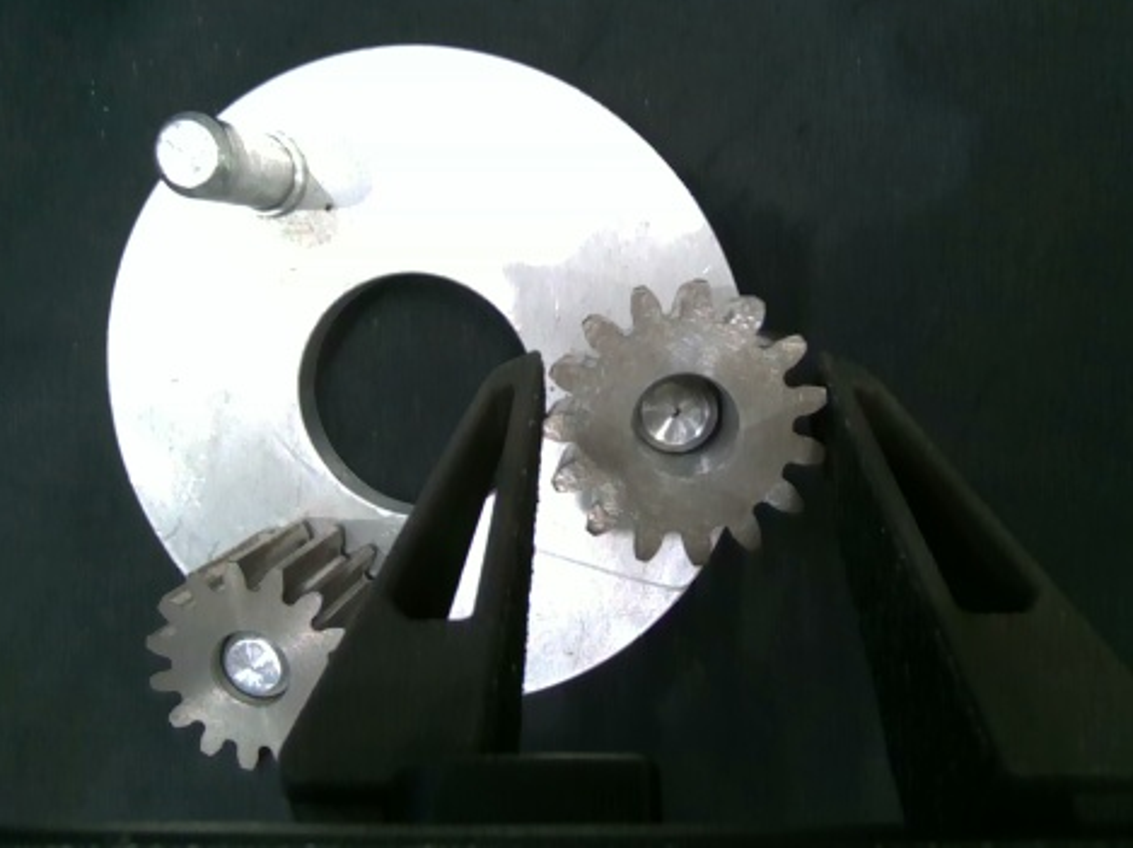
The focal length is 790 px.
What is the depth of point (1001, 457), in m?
0.159
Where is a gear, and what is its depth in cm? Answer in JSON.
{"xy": [677, 411], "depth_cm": 12.2}
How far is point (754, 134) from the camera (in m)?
0.153
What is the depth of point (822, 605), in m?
0.169
